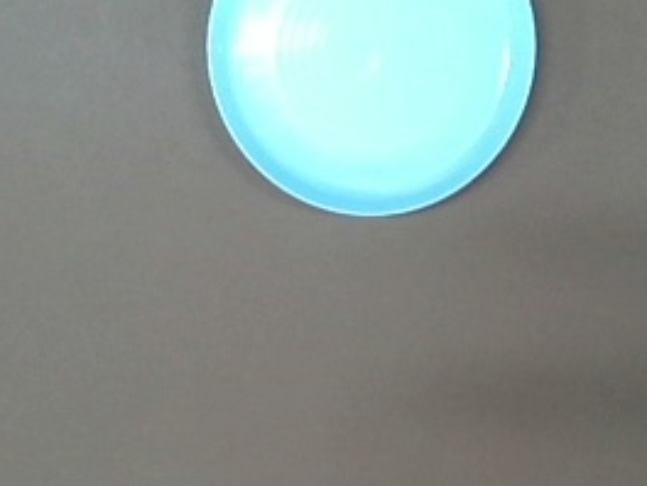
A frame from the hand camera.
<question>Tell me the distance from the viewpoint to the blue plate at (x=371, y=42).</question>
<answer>Roughly 56 centimetres.</answer>
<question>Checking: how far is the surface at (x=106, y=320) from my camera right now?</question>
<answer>That's 60 centimetres.</answer>
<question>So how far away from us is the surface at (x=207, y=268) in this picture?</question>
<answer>59 centimetres.</answer>
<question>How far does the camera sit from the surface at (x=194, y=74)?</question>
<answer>I'd estimate 57 centimetres.</answer>
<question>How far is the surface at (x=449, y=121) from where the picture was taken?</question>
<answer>Somewhere near 56 centimetres.</answer>
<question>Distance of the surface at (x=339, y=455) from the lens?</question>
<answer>60 centimetres.</answer>
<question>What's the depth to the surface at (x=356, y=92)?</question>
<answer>56 centimetres from the camera.</answer>
